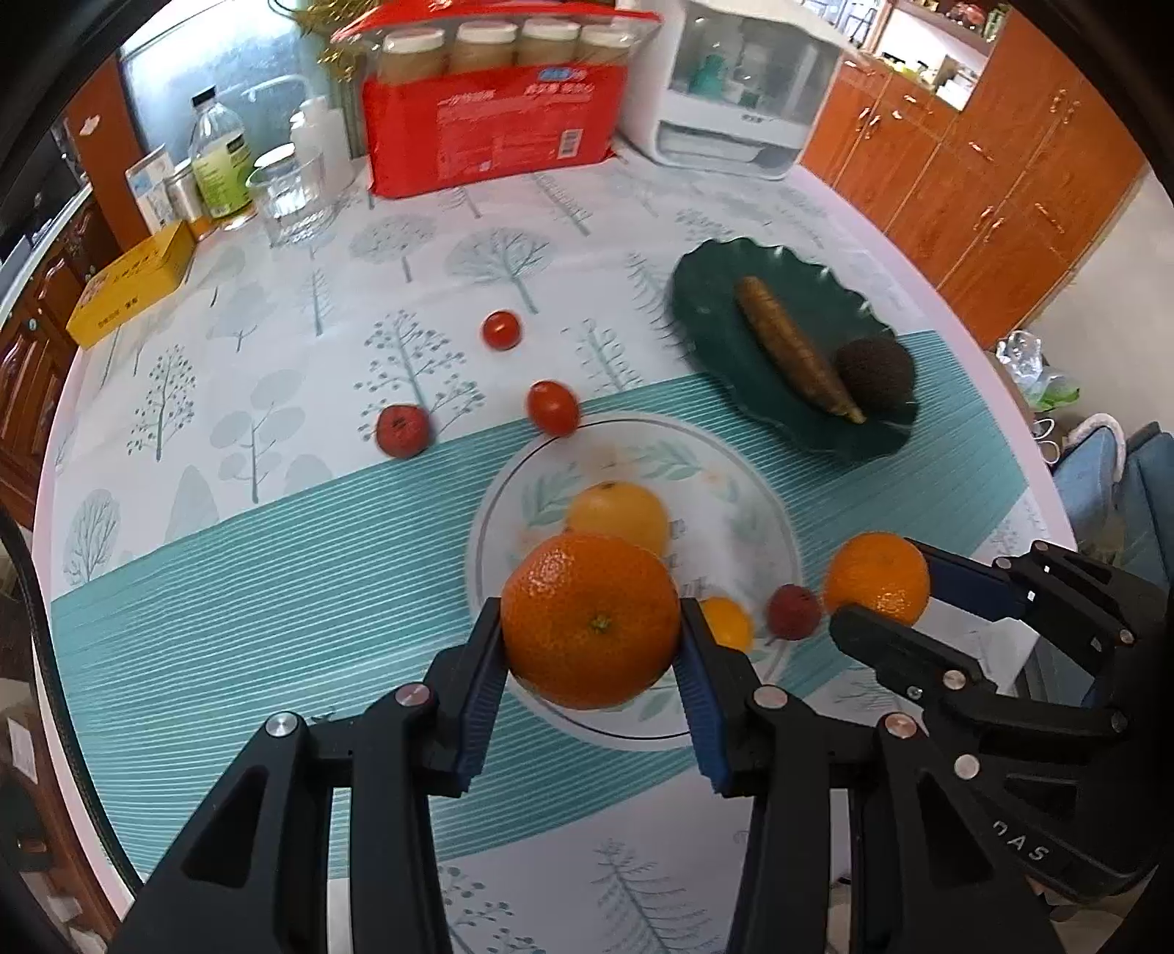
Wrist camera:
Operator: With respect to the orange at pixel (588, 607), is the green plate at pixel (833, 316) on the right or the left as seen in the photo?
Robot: right
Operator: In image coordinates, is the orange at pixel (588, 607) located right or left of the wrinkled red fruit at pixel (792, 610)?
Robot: left
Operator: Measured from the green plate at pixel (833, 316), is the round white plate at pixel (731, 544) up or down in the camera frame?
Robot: down
